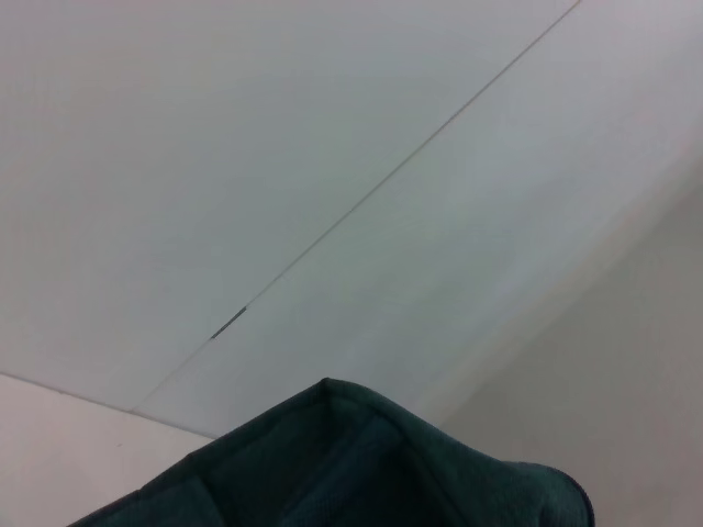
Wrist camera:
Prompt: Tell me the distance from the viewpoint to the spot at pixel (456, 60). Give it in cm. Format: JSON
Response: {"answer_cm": 58.7}

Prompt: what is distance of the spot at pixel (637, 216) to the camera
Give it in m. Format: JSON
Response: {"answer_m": 1.459}

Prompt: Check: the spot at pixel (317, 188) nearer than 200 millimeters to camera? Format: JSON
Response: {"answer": false}

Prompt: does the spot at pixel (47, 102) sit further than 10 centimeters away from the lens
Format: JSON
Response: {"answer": true}

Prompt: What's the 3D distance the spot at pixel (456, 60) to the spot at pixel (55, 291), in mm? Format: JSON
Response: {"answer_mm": 376}

